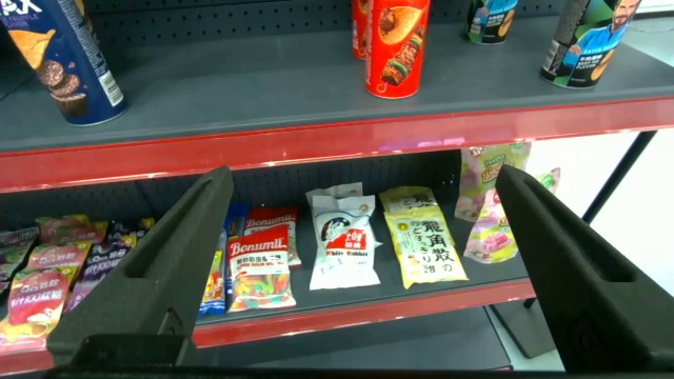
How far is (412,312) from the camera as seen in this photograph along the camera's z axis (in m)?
0.819

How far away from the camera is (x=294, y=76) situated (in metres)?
0.469

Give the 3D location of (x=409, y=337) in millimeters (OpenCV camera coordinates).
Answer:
(267, 555, 1273)

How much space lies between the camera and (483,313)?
4.330 feet

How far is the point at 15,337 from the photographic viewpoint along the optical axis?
2.093 feet

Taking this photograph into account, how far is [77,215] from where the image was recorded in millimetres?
825

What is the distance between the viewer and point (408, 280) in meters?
0.790

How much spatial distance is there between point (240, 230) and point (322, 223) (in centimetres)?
19.6

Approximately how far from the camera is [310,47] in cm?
53.3

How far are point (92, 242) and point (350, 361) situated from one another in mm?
895

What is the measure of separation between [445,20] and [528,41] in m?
0.146

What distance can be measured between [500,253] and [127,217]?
967mm

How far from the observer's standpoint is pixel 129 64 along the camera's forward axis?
50.5 cm

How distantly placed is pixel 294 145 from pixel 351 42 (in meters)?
0.254

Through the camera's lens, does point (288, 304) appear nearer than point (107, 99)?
No

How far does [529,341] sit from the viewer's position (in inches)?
56.15

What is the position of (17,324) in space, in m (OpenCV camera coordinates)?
(-0.621, 0.262, 0.650)

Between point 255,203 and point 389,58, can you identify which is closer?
point 389,58

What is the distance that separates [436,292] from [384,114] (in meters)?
0.560

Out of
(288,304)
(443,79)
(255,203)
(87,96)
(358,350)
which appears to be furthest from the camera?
(358,350)

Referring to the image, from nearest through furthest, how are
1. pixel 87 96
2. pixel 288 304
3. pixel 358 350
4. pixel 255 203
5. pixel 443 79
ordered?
pixel 87 96 → pixel 443 79 → pixel 288 304 → pixel 255 203 → pixel 358 350

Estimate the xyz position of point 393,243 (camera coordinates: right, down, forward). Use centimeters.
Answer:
(14.0, 13.7, 85.8)
